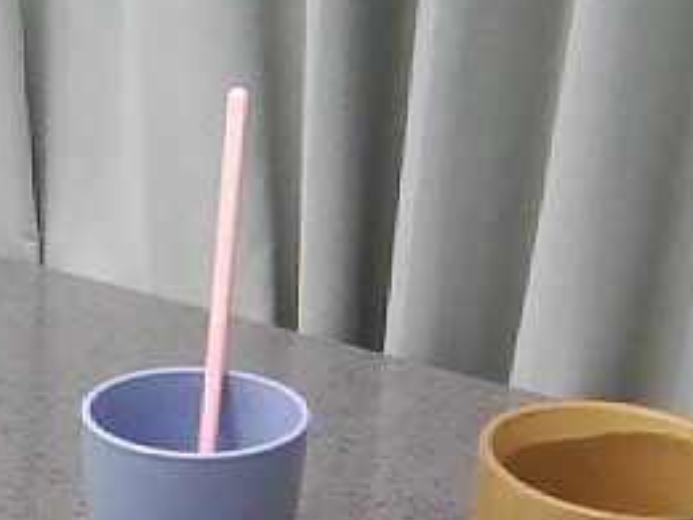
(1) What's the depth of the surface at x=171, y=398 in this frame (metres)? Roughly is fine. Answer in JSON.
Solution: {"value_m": 0.48}
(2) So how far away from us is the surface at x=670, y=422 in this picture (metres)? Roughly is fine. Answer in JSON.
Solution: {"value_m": 0.40}
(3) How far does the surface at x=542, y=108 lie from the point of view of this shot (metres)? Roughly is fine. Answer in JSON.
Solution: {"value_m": 0.79}
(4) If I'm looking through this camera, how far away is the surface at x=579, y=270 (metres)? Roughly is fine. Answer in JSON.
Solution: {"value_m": 0.75}
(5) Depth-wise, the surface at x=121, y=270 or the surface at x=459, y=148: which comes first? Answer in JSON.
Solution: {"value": "surface at x=459, y=148"}
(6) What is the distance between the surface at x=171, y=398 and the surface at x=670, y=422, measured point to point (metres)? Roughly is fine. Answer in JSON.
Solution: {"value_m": 0.18}
